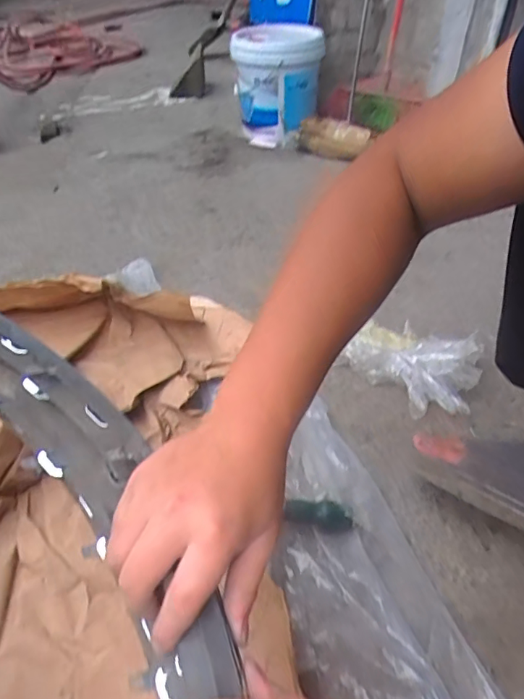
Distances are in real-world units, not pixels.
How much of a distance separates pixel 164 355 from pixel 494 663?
533mm

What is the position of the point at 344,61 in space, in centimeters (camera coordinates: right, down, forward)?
(23.5, -81.6, 142.6)

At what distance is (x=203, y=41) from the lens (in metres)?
1.63

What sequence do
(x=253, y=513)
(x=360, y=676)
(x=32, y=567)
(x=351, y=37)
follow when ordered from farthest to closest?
(x=351, y=37) → (x=32, y=567) → (x=360, y=676) → (x=253, y=513)

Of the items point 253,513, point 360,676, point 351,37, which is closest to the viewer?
point 253,513

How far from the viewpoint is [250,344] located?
0.35 m

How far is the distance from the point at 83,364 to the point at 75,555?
28.6 cm

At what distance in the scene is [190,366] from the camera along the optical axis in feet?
2.37

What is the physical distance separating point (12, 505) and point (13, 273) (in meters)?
0.54

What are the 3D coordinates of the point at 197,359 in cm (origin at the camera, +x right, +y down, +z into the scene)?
(-9.4, 1.5, 72.7)

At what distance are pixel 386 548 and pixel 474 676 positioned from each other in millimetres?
144

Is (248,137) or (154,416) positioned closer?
(154,416)

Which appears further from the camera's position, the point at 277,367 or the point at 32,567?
the point at 32,567

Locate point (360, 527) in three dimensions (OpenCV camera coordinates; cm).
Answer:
(11.6, 20.9, 58.8)

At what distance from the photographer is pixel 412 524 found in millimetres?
597

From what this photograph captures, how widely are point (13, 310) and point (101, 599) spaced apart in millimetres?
483

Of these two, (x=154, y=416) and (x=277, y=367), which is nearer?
(x=277, y=367)

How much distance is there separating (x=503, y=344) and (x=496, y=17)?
1.03 m

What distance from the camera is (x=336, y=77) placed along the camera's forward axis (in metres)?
1.42

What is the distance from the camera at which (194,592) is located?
0.922ft

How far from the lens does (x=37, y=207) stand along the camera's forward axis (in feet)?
3.83

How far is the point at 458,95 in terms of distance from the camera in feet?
1.10

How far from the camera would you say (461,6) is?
117.0 cm
